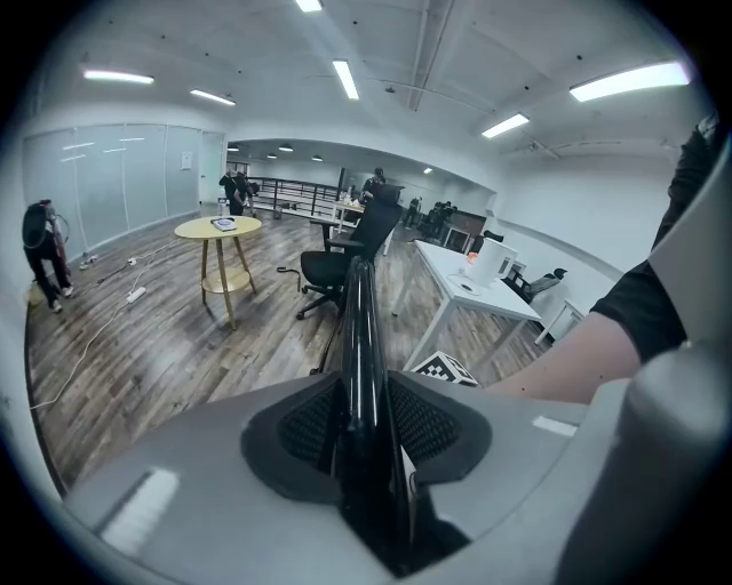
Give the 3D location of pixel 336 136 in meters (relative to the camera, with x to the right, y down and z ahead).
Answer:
(-0.690, -3.791, 3.445)

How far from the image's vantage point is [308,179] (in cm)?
462.1

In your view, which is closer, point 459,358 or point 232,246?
point 459,358

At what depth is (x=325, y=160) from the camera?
4.291 meters

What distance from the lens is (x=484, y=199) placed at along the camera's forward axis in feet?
14.253

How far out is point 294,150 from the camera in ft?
13.520

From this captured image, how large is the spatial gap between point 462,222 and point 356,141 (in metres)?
4.357

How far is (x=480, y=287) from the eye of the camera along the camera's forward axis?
807mm

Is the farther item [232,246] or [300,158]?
[300,158]

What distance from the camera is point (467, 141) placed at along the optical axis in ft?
10.121

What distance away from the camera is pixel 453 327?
1742 millimetres

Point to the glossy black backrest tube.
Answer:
(357,344)

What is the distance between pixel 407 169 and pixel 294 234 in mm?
3709

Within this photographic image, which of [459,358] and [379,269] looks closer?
[459,358]

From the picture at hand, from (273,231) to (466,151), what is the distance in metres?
4.905

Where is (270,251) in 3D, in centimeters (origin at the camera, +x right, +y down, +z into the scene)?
(-141.5, -55.0, 238.2)

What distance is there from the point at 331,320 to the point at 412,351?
0.744 meters

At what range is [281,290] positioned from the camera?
1667 mm
